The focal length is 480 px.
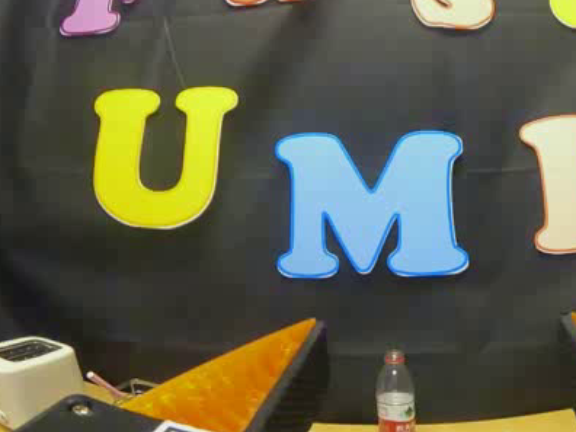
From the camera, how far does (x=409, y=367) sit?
2.664ft

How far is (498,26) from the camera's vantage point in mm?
783

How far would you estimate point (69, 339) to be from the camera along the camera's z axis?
3.165 feet

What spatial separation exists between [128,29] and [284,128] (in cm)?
48.2

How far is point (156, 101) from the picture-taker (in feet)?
3.07

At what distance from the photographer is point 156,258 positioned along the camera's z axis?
94.0 centimetres

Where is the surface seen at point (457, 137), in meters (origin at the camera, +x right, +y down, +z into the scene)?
(0.308, -0.160, 0.798)

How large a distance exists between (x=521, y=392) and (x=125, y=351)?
2.637 feet

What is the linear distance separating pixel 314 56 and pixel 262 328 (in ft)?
2.01

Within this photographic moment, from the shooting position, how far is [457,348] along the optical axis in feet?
2.59

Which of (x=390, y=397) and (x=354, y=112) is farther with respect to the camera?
(x=354, y=112)

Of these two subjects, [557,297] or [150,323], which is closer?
[557,297]

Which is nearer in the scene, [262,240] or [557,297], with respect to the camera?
[557,297]

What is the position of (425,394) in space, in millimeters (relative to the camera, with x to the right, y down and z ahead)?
(227, 392, 800)

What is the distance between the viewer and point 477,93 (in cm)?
79.0

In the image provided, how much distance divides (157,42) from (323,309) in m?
0.72

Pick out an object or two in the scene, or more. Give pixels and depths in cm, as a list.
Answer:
- bottle [396,399]: 69.3 cm

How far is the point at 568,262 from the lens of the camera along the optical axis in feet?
2.39
